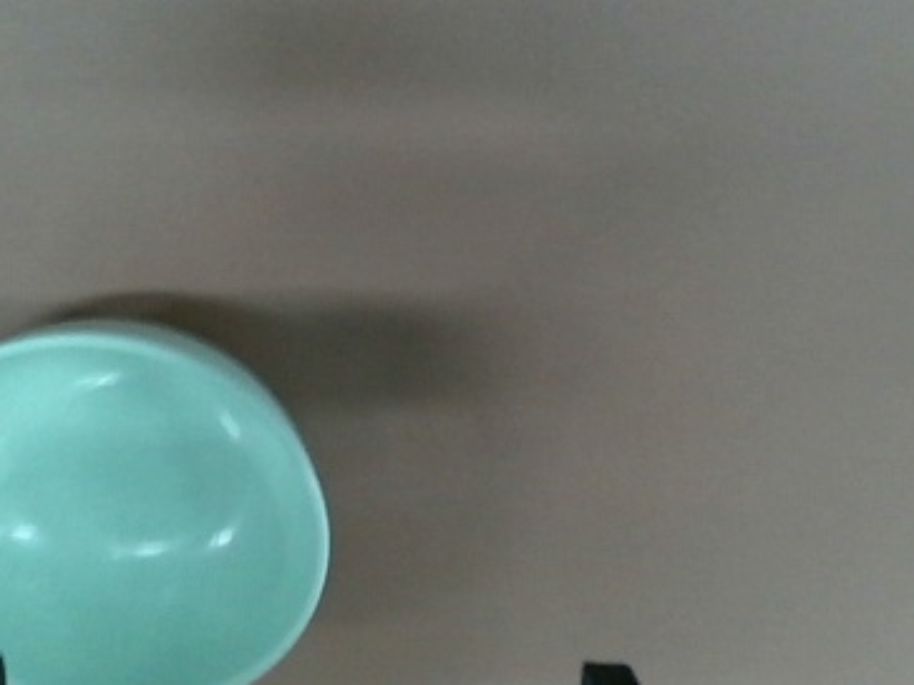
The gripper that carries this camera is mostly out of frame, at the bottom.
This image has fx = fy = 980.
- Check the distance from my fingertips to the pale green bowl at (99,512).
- 7 in.
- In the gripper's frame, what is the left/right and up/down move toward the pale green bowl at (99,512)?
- Left: 3 in, down: 1 in.
